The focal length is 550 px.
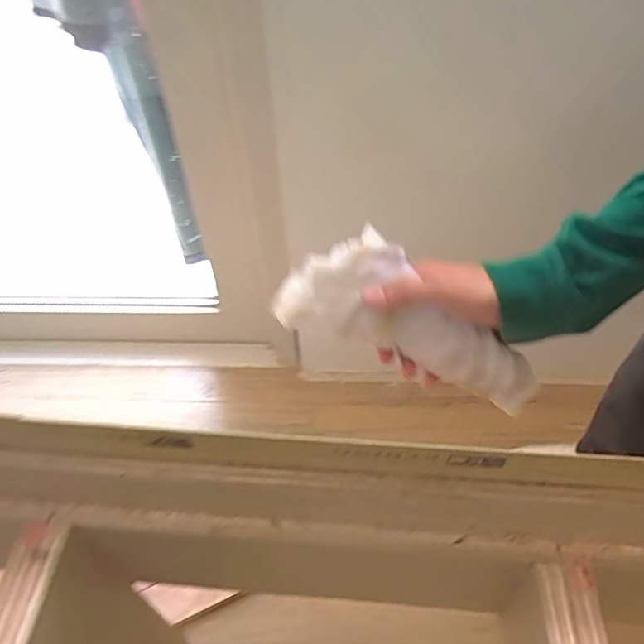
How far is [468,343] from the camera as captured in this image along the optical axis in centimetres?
38.6

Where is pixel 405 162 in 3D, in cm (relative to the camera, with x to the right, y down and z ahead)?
(15.1, -28.9, 100.3)

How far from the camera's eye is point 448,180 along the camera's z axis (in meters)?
1.077

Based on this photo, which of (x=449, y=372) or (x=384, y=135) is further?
(x=384, y=135)

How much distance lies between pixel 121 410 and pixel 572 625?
2.618 feet

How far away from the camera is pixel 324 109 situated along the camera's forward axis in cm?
82.3

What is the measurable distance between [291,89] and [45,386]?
68.3 cm

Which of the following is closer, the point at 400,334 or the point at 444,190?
the point at 400,334

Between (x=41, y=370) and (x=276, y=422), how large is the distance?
1.504 feet

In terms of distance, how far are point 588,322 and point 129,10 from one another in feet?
2.049

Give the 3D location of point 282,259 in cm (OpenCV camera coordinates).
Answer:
(-7.3, -11.7, 103.6)

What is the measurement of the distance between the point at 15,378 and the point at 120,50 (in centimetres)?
62.4

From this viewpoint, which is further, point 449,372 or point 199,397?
point 199,397

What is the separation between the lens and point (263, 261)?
1.026 m

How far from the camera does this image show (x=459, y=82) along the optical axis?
0.929 meters

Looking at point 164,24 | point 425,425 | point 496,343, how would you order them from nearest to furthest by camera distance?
point 496,343 → point 164,24 → point 425,425

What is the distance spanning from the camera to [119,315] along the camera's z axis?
102.9 centimetres

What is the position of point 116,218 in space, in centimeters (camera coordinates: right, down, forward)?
(-38.2, -19.1, 103.0)

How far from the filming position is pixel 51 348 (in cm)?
106.1

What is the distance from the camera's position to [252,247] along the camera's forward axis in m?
0.999

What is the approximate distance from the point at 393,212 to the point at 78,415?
0.693 meters

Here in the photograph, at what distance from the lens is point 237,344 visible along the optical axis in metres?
1.076

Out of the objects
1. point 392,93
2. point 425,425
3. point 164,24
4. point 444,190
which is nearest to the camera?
point 164,24
